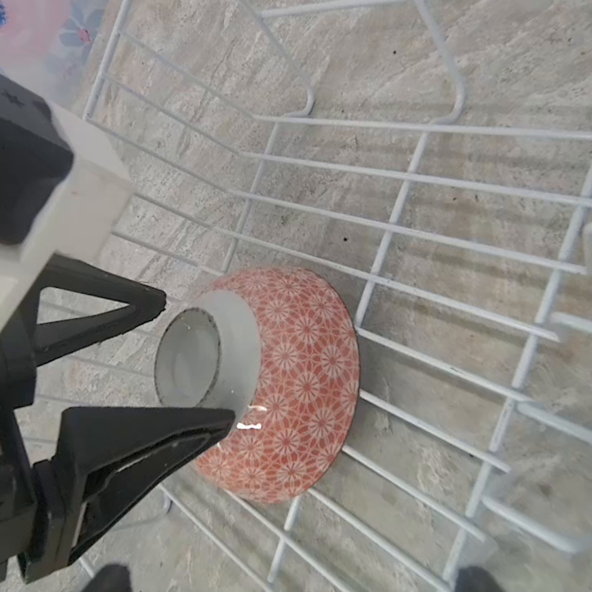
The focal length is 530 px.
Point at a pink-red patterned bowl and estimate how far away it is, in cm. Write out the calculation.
Location: (260, 347)
Opposite edges: (215, 283), (319, 477)
Apparent span = sqrt((319 - 215)**2 + (477 - 283)**2) = 220 px
True span ~ 9.8 cm
Distance from the camera = focal length * true span / apparent span = 530 * 9.8 / 220 = 23.6 cm
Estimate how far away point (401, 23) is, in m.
0.320
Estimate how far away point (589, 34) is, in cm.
24.5
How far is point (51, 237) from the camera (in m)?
0.141
